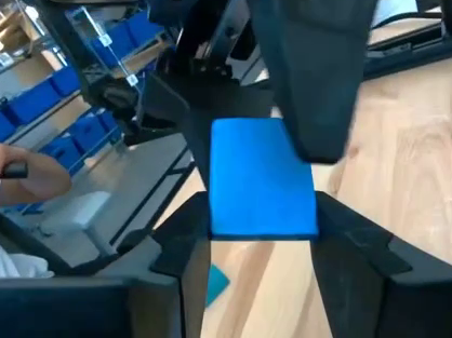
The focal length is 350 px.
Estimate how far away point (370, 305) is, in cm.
6.7
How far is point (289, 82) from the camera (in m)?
0.079
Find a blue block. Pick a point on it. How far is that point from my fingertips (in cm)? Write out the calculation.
Where the fingertips would meet: pixel (260, 205), depth ~ 10.9 cm
Blue block: pixel (262, 197), depth ~ 9.4 cm
Ahead = object depth - fingertip depth = 9.4 - 10.9 = -1.5 cm
Right of the fingertips ~ -0.1 cm
Down from the fingertips ~ -0.5 cm
Distance = sqrt(ahead**2 + right**2 + down**2) = sqrt((-1.5)**2 + (-0.1)**2 + (-0.5)**2) = 1.6 cm
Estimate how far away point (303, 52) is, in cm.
8.0
